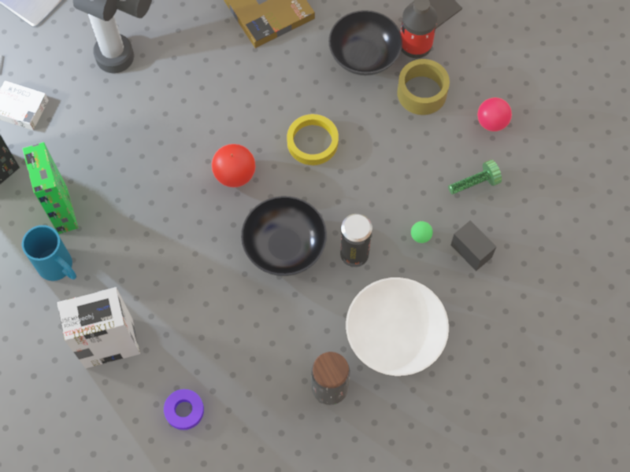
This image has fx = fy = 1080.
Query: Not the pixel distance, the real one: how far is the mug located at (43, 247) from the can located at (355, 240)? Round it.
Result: 2 feet
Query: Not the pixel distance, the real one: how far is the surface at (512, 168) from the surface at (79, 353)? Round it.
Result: 3 feet
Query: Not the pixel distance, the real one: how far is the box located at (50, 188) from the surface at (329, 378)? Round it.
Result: 2 feet
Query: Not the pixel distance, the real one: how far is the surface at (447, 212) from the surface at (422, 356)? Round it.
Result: 1 foot
